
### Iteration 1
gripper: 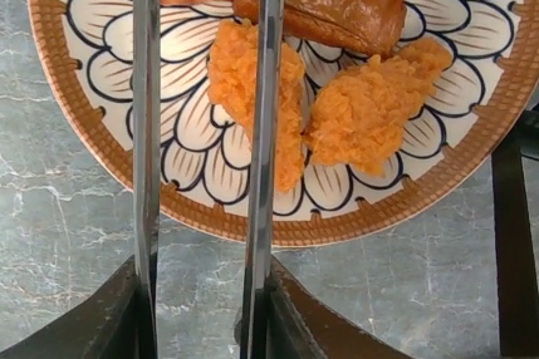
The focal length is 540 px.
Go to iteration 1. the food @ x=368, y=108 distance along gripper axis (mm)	81

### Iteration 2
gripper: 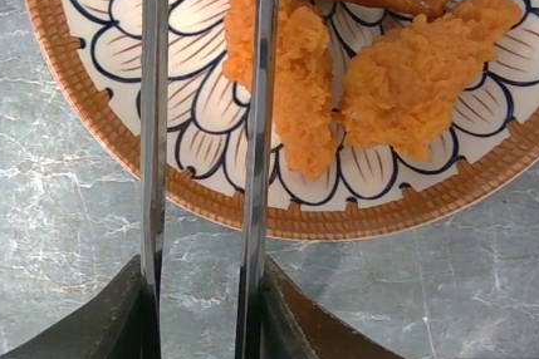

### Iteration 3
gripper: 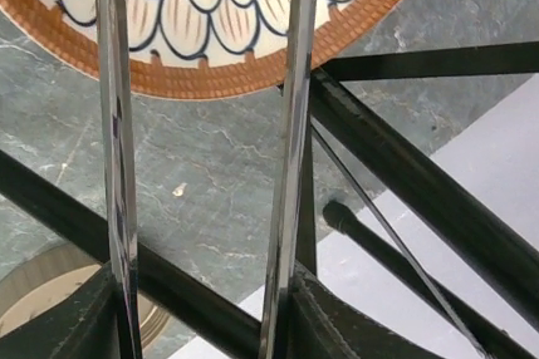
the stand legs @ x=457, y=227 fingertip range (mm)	94
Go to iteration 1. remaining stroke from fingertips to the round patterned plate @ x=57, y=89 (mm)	84
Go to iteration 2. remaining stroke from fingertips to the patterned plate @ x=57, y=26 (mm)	88
